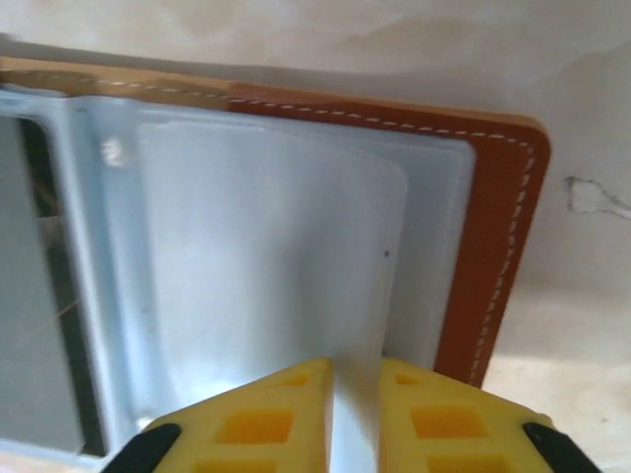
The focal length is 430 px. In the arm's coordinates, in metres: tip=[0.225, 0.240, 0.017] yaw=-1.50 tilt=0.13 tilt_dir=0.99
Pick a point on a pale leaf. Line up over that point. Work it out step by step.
Pale leaf: at (275, 244)
Where the gripper would land: (353, 377)
Error right in the picture ≈ -0.016 m
Error up in the picture ≈ 0.030 m
Picture right, in the arm's axes = (cos(yaw), sin(yaw)) = (cos(-1.50), sin(-1.50)) = (0.071, -0.997)
Picture up, in the arm's axes = (-sin(yaw), cos(yaw)) = (0.997, 0.071)
Move = error right × picture right + error up × picture up = -0.016 × (0.071, -0.997) + 0.030 × (0.997, 0.071) = (0.029, 0.018) m
New position = tip + move = (0.225, 0.240) + (0.029, 0.018) = (0.254, 0.258) m
Length of the move = √(0.029² + 0.018²) = 0.034 m
Already lined up (within 0.02 m)? 0.034 ≥ 0.02, so no
